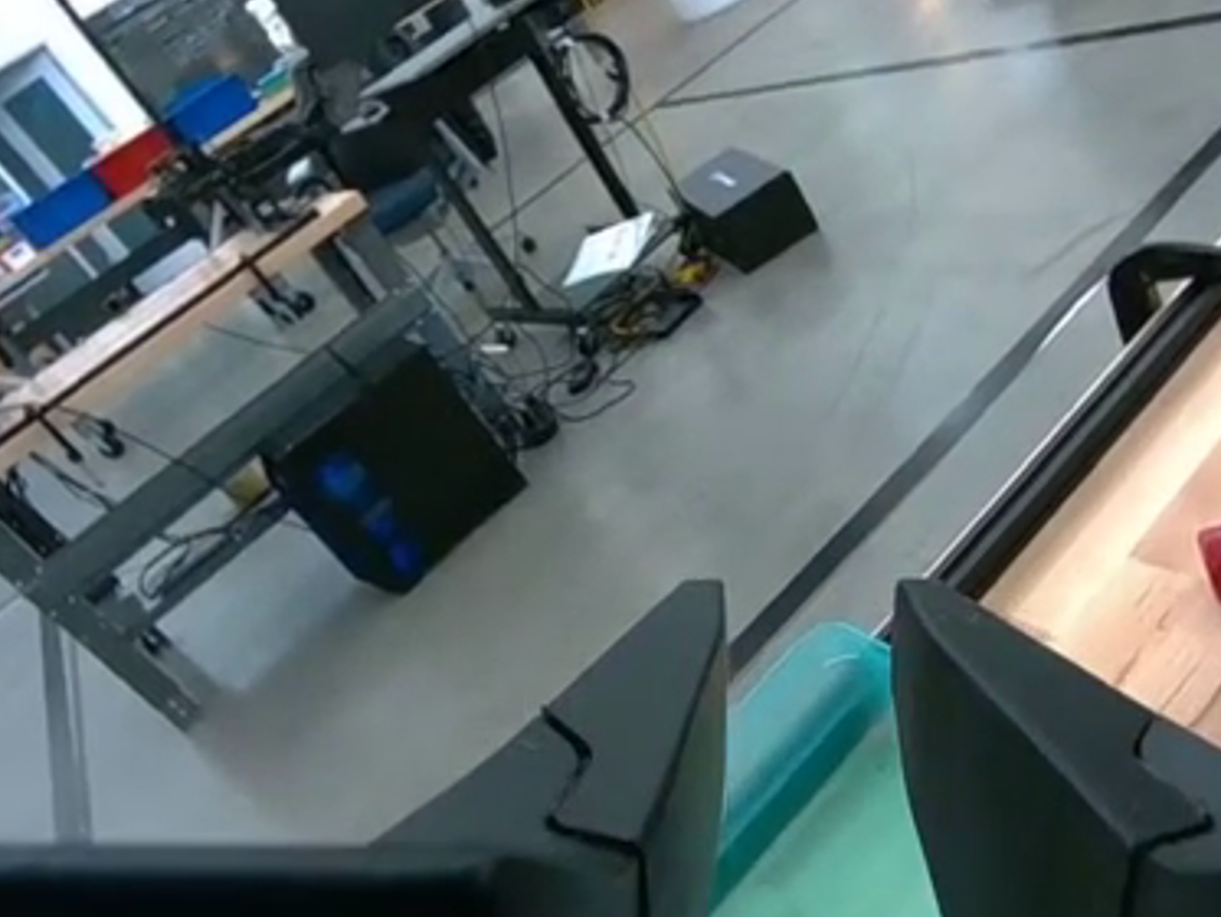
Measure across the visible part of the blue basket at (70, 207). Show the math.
Physical span ~ 36.2 cm
Opposite edges: (24, 234), (99, 187)
Span in the image = sqrt((99 - 24)**2 + (234 - 187)**2) = 89 px
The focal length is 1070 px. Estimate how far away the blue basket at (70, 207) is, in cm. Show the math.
Distance from the camera = focal length * physical span / span in the image = 1070 * 36.2 / 89 = 435.2 cm
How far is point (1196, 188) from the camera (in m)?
2.472
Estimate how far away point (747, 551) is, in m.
2.227
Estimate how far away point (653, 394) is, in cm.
301.0
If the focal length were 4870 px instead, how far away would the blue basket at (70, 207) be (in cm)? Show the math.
Distance from the camera = focal length * physical span / span in the image = 4870 * 36.2 / 89 = 1980.8 cm
